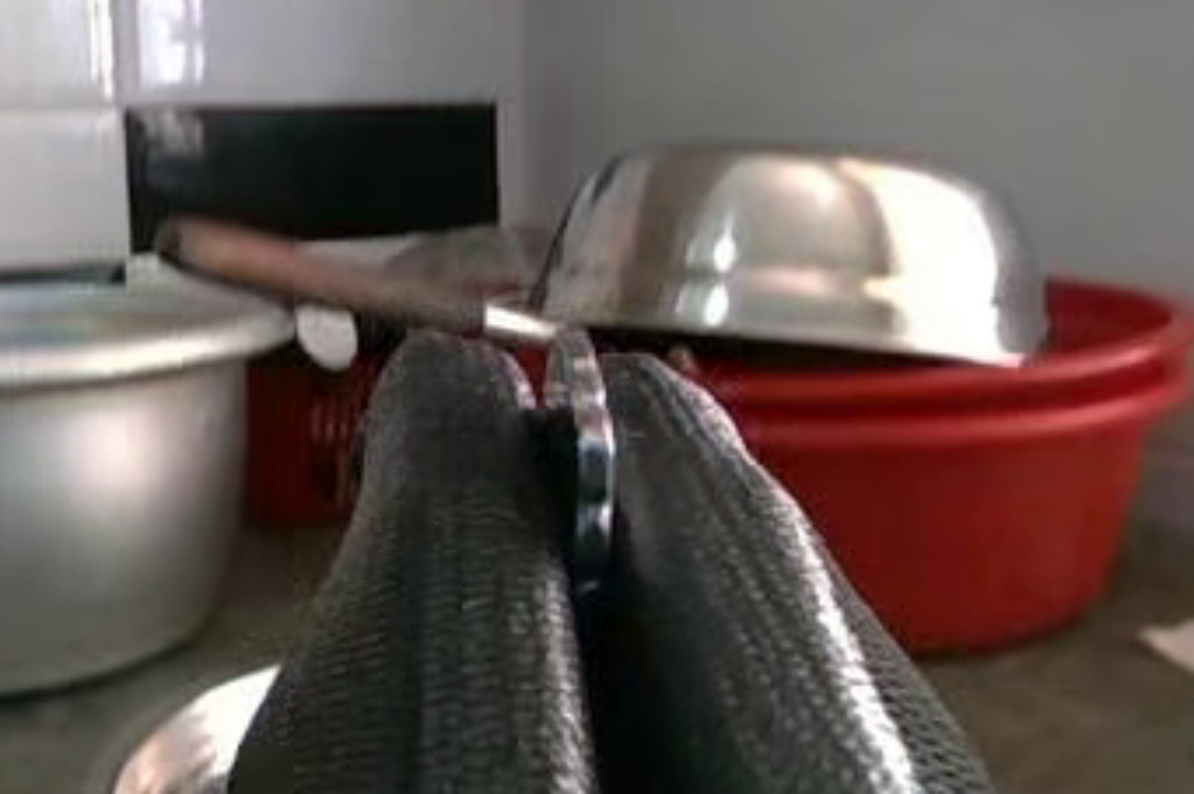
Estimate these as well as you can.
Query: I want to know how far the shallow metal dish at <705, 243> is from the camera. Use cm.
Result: From the viewpoint of this photo, the shallow metal dish at <705, 243> is 53.4 cm away.
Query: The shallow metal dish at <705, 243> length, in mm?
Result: A ruler laid along the shallow metal dish at <705, 243> would read about 183 mm.
